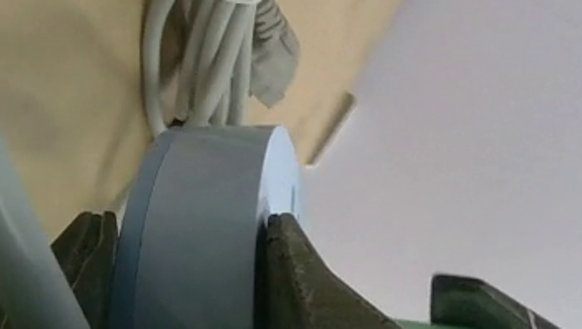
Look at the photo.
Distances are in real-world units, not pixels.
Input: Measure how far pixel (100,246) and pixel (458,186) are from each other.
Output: around 77.5 centimetres
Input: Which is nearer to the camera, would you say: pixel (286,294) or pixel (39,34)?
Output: pixel (286,294)
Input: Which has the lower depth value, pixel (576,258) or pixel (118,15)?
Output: pixel (118,15)
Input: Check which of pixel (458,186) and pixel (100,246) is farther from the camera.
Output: pixel (458,186)
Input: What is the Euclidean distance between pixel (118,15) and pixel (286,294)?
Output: around 18.3 centimetres
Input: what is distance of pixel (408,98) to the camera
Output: around 88.4 centimetres
